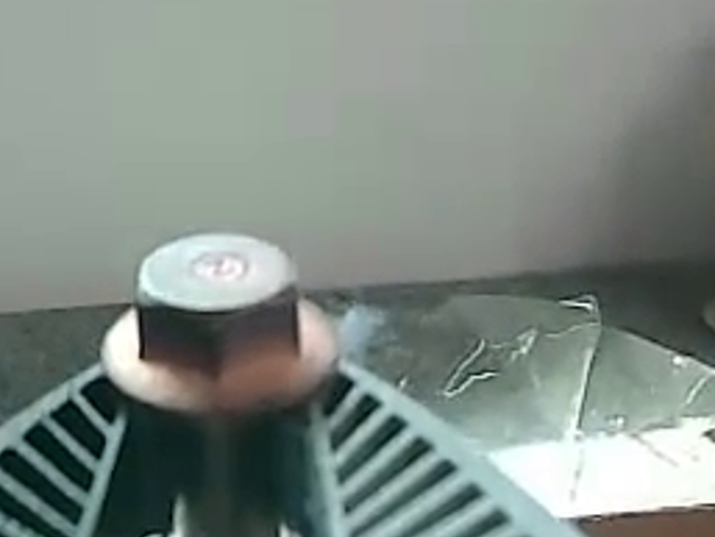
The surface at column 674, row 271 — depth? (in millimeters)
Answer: 697
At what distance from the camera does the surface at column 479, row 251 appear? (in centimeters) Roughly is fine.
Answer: 63
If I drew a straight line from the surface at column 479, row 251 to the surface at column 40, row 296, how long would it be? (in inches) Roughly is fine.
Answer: 9
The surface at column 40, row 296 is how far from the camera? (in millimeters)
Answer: 522
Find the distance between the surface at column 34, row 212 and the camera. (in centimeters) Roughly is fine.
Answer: 50
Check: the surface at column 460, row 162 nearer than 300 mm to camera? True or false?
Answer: False
